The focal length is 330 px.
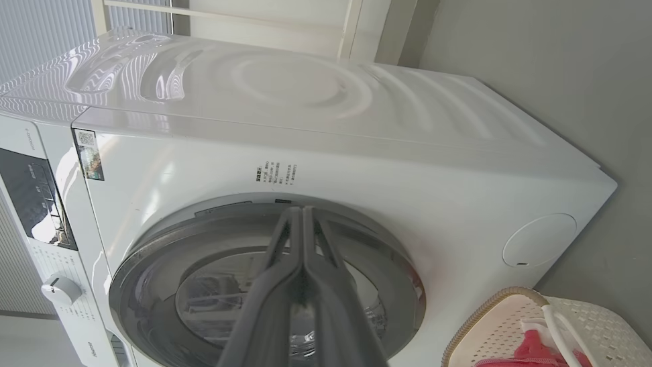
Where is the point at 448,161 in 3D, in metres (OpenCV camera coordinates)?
(0.154, -0.028, 0.437)

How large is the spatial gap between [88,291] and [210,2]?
1063 millimetres

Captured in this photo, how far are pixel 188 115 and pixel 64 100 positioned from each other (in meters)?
0.157

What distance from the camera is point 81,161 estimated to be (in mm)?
360

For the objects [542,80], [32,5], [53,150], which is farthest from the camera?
[32,5]

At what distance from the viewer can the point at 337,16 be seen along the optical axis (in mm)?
1218

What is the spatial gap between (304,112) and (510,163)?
0.290 meters

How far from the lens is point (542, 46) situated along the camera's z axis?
25.69 inches

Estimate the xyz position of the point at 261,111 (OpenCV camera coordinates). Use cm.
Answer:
(-9.0, -10.0, 45.5)

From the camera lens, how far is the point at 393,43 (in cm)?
118.6

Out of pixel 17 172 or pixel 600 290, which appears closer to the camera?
pixel 17 172

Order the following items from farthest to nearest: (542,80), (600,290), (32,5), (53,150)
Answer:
(32,5)
(542,80)
(600,290)
(53,150)

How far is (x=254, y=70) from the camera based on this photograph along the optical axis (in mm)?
587

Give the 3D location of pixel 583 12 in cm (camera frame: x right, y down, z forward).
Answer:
(42.2, -28.1, 57.1)

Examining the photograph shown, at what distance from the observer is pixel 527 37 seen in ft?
2.277

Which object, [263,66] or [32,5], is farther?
[32,5]

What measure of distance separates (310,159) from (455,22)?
2.615 ft

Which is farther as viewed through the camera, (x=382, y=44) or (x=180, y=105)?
(x=382, y=44)

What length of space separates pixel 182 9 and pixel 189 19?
0.039m

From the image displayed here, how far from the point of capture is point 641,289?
447mm

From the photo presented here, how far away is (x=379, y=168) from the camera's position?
407 mm

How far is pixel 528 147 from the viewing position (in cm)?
53.4

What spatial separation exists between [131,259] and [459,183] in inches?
16.92
